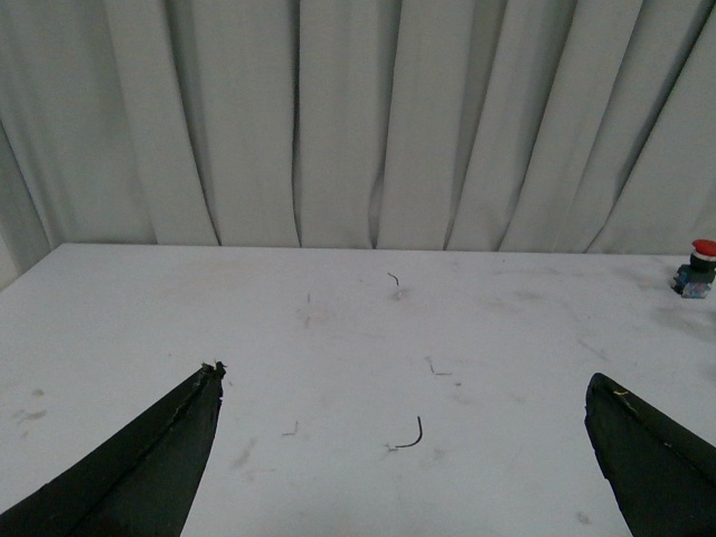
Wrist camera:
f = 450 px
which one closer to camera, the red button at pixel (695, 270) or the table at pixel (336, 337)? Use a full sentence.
Of the red button at pixel (695, 270) and the table at pixel (336, 337), the one in front from the camera's view is the table.

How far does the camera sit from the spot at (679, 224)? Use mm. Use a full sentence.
Measured from the camera, the spot at (679, 224) is 678 mm away.

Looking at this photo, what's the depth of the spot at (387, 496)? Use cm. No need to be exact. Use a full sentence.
The spot at (387, 496) sits 35 cm from the camera.

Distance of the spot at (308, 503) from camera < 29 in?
yes

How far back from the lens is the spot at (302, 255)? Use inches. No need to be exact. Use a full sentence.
The spot at (302, 255) lies at roughly 27 in from the camera.

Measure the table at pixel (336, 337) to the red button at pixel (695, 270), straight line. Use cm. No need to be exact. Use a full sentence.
Taking depth into account, the table at pixel (336, 337) and the red button at pixel (695, 270) are 50 cm apart.

